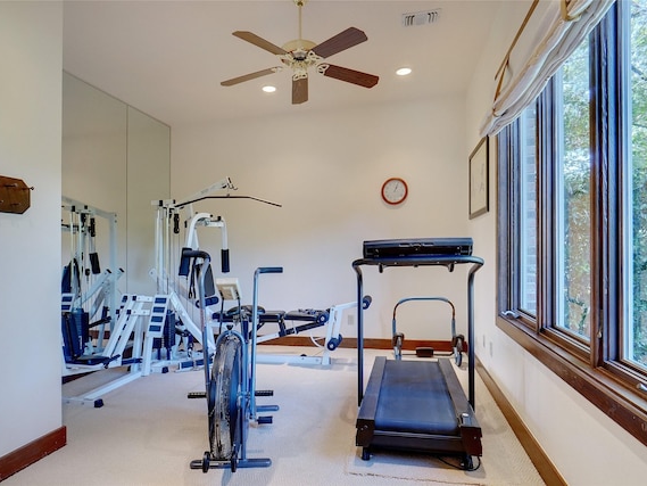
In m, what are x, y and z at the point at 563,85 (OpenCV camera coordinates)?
(1.29, -0.85, 2.13)

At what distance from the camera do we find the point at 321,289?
4.83 metres

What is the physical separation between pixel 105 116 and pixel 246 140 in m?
1.65

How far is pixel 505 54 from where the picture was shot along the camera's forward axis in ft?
8.85

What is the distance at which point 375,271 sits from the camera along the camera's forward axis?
15.4 feet

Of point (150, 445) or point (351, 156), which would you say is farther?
point (351, 156)

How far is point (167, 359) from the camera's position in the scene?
396cm

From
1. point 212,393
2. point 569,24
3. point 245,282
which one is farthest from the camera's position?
point 245,282

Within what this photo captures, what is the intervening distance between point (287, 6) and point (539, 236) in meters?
2.27

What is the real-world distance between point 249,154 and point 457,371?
3543 millimetres

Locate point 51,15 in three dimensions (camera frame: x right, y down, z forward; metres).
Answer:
(-1.60, -1.34, 2.22)

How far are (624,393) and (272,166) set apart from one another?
14.1 feet

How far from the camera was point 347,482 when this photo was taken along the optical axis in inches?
76.4

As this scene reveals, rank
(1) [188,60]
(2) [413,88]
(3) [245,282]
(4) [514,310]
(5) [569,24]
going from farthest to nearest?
(3) [245,282]
(2) [413,88]
(1) [188,60]
(4) [514,310]
(5) [569,24]

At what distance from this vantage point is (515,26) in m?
2.48

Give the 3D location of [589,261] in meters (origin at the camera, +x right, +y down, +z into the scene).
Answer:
(1.17, 0.08, 1.74)

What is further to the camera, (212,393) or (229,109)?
(229,109)

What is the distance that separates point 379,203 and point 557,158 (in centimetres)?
260

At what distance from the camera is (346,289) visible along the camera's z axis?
188 inches

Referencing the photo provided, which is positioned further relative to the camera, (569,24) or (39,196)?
(39,196)

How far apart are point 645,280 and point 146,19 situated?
335cm

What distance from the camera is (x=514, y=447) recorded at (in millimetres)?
2275

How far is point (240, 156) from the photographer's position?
5.08m
